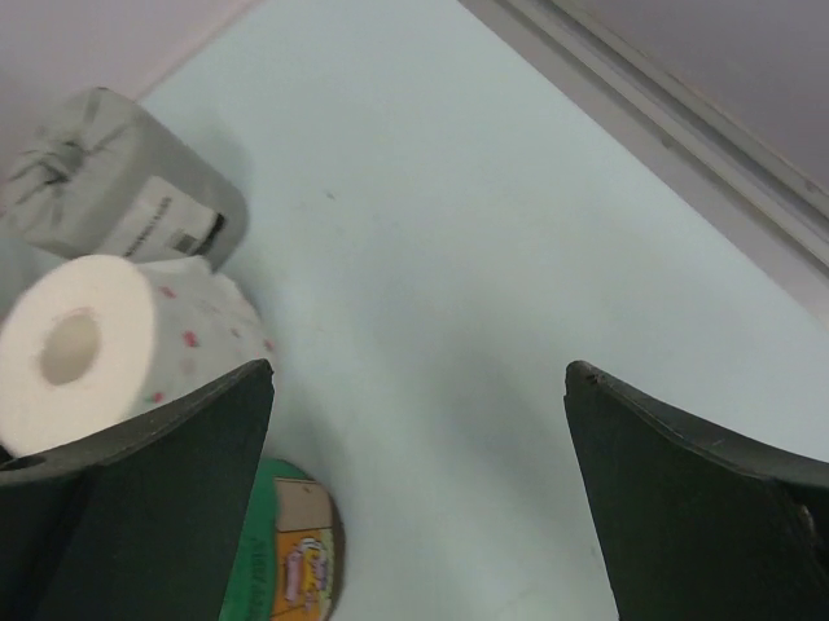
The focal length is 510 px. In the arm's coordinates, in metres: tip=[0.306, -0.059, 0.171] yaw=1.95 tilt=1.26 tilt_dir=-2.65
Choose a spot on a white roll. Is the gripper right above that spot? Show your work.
White roll: pixel (113, 337)
Where the gripper would land: (510, 431)
Error right in the image ≈ -0.171 m
Error up in the image ≈ 0.039 m
Image right, in the arm's axes = (cos(yaw), sin(yaw)) = (cos(1.95), sin(1.95)) = (-0.370, 0.929)
Image up, in the arm's axes = (-sin(yaw), cos(yaw)) = (-0.929, -0.370)
Move = error right · image right + error up · image up = -0.171 · (-0.370, 0.929) + 0.039 · (-0.929, -0.370) = (0.027, -0.173) m
Target = tip + move = (0.306, -0.059) + (0.027, -0.173) = (0.333, -0.232) m
Distance to move = √(0.027² + (-0.173)²) = 0.175 m
Lined up (within 0.02 m)? 0.175 ≥ 0.02, so no
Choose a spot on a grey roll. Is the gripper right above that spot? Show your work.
Grey roll: pixel (105, 181)
Where the gripper would land: (510, 431)
Error right in the image ≈ -0.206 m
Error up in the image ≈ 0.138 m
Image right, in the arm's axes = (cos(yaw), sin(yaw)) = (cos(1.95), sin(1.95)) = (-0.370, 0.929)
Image up, in the arm's axes = (-sin(yaw), cos(yaw)) = (-0.929, -0.370)
Move = error right · image right + error up · image up = -0.206 · (-0.370, 0.929) + 0.138 · (-0.929, -0.370) = (-0.052, -0.242) m
Target = tip + move = (0.306, -0.059) + (-0.052, -0.242) = (0.254, -0.301) m
Distance to move = √((-0.052)² + (-0.242)²) = 0.248 m
Lined up (within 0.02 m)? 0.248 ≥ 0.02, so no
